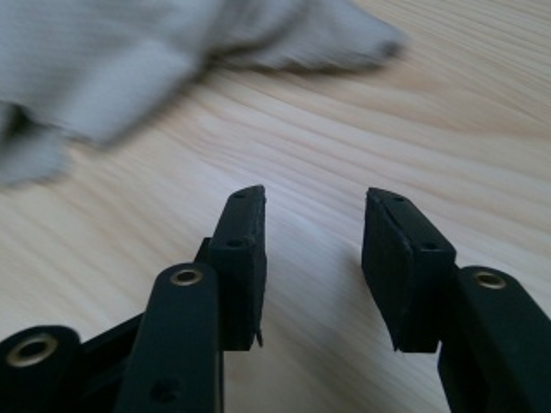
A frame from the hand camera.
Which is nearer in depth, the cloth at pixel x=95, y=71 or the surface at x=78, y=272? the surface at x=78, y=272
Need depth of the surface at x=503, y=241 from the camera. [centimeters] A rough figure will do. The depth is 12 centimeters.
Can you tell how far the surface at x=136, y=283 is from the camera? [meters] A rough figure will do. The surface at x=136, y=283 sits about 0.11 meters away.
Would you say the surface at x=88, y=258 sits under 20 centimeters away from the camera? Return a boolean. True
